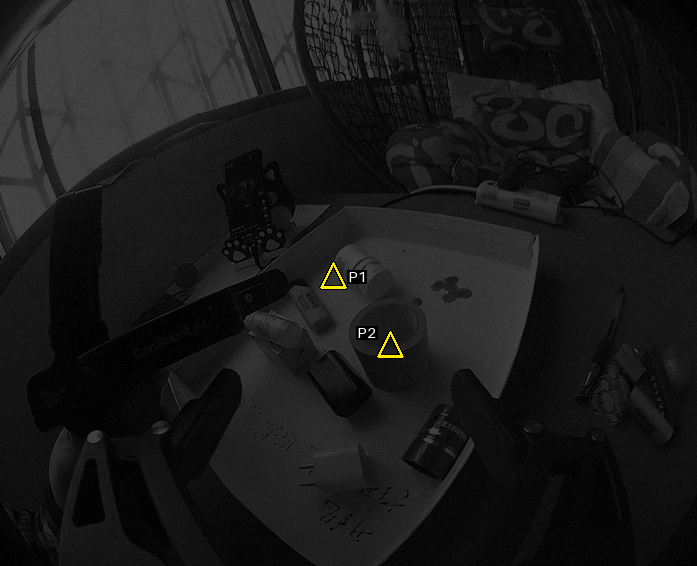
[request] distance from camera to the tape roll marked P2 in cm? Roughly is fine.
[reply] Roughly 17 centimetres from the viewpoint.
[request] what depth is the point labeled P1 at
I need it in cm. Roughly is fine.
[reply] It's roughly 31 centimetres from the lens.
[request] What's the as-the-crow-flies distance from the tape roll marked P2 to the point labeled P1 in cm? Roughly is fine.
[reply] Straight line: 16 centimetres.
